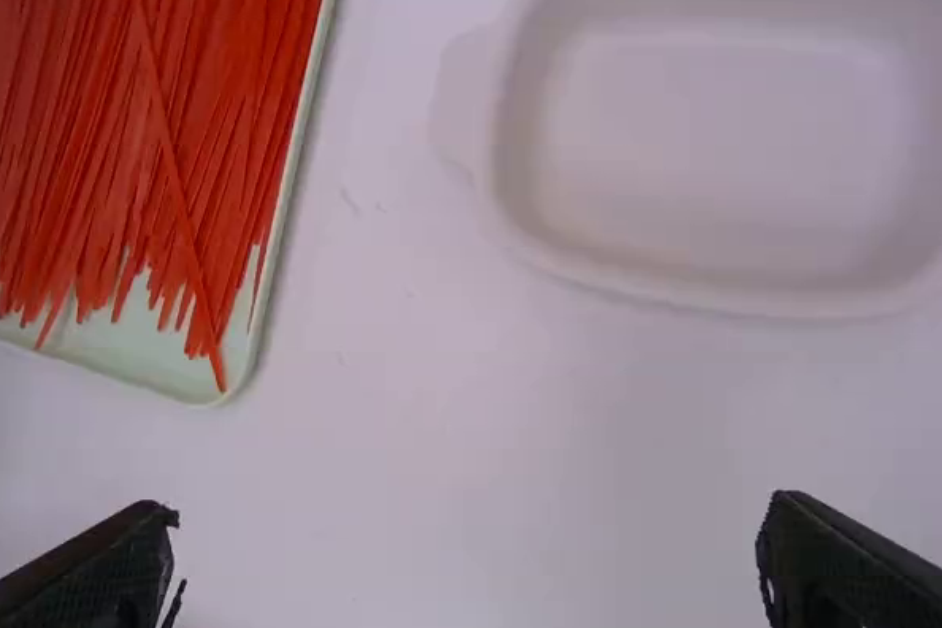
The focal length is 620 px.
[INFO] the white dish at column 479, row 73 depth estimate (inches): 10.6
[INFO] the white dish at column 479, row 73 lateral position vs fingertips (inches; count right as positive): 0.2
